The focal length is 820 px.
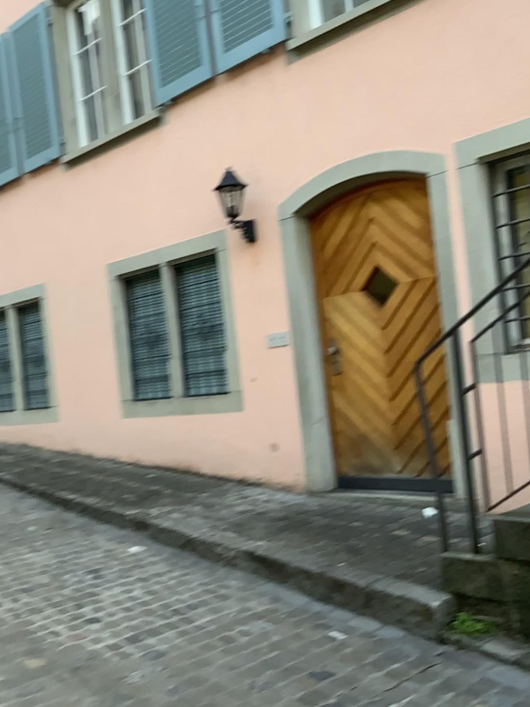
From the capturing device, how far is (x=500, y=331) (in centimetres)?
456

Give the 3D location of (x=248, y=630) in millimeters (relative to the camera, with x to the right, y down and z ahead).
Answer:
(-75, 1262, 3697)

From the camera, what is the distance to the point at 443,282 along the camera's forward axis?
16.3ft

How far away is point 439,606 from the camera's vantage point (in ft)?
12.1

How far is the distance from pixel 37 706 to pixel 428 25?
4.23 m

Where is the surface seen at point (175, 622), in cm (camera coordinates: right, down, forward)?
(-42, 126, 377)

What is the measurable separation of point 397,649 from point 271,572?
1.01 metres

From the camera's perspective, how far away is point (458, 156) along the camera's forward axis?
4818 millimetres

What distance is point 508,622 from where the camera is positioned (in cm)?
351

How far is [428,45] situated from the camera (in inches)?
196

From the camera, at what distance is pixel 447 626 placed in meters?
3.62

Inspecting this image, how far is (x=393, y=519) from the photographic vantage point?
4802 millimetres

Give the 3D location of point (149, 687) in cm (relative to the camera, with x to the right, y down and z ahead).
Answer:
(-45, 130, 313)

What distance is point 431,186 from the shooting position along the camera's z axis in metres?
5.03
